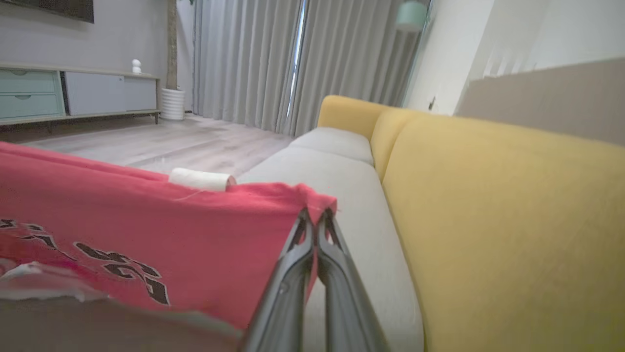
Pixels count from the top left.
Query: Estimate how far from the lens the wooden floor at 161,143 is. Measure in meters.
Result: That's 2.040 meters.
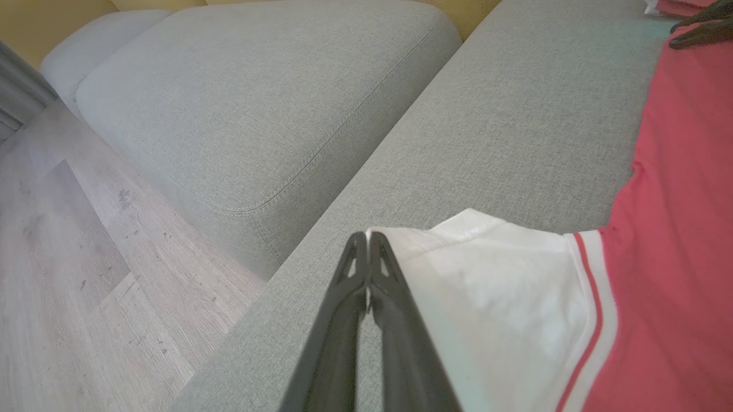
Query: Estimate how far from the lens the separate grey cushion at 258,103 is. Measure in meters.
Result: That's 0.428 meters.
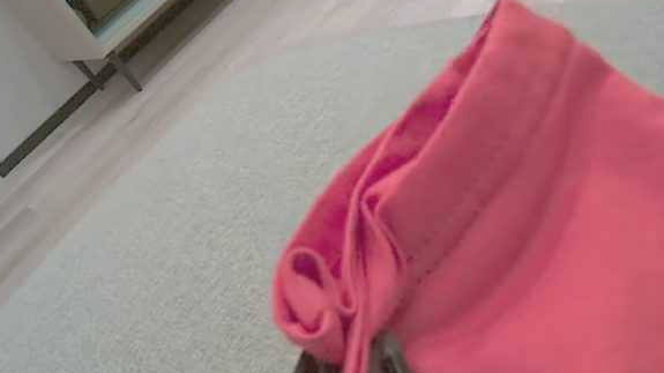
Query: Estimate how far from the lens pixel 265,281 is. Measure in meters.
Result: That's 0.292 meters.
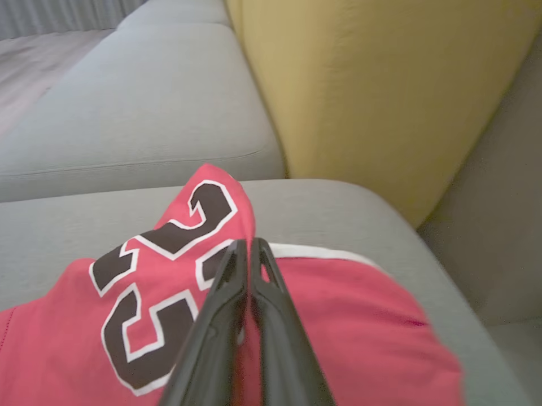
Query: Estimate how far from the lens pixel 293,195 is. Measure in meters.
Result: That's 0.363 meters.
